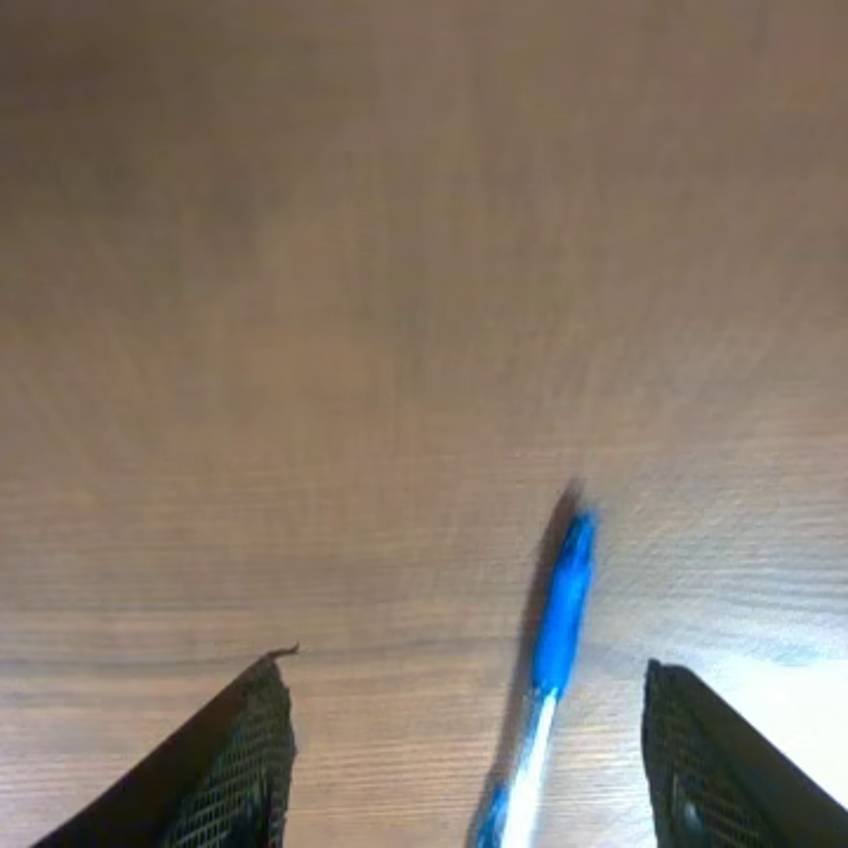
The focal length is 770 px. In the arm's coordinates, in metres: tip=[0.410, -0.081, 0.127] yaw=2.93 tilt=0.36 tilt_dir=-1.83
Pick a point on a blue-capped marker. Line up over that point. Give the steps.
Blue-capped marker: pixel (554, 663)
Where the gripper would land: (465, 507)
Offset right in the picture ≈ 0.026 m
Offset up in the picture ≈ -0.044 m
Picture right, in the arm's axes = (cos(yaw), sin(yaw)) = (cos(2.93), sin(2.93)) = (-0.978, 0.210)
Picture up, in the arm's axes = (-sin(yaw), cos(yaw)) = (-0.210, -0.978)
Move = offset right * picture right + offset up * picture up = 0.026 * (-0.978, 0.210) + (-0.044) * (-0.210, -0.978) = (-0.016, 0.048) m
Goal = tip + move = (0.410, -0.081) + (-0.016, 0.048) = (0.394, -0.033) m
Distance to move = sqrt((-0.016)^2 + 0.048^2) = 0.051 m
Already lined up (within 0.02 m)? 0.051 >= 0.02, so no
